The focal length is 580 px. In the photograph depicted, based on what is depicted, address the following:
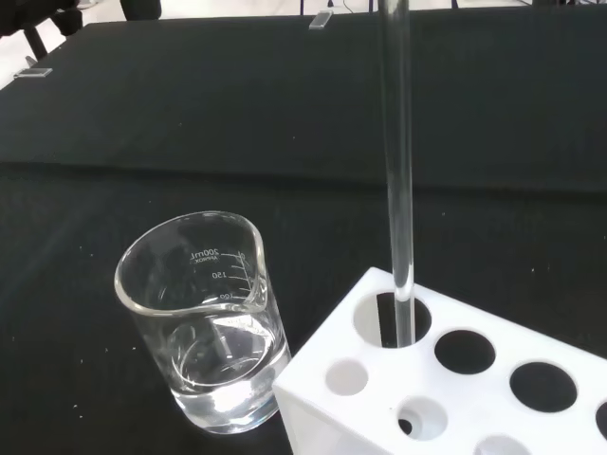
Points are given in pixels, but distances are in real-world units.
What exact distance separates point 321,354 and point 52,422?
0.184 metres

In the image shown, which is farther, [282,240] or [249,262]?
[282,240]

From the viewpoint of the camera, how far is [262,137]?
514 millimetres

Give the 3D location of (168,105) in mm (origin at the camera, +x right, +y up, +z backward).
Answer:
(-139, 124, -587)

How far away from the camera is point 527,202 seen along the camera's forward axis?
0.399 meters

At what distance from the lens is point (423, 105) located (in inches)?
20.30

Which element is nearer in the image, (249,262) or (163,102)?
(249,262)

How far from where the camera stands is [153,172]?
1.632 ft

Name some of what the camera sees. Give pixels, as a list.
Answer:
- glass rod [396, 161]
- beaker [204, 322]

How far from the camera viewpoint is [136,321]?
25.2 cm

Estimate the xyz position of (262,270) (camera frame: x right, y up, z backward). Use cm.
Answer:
(-1.9, -1.8, -24.8)

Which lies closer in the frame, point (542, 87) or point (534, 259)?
point (534, 259)

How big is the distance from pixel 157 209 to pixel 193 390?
0.211m

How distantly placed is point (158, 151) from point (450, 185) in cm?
26.0

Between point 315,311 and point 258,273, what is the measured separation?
0.111 meters

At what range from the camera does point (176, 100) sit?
59.1 centimetres

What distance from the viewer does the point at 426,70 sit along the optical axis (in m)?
0.564

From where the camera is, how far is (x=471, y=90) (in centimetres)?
52.3
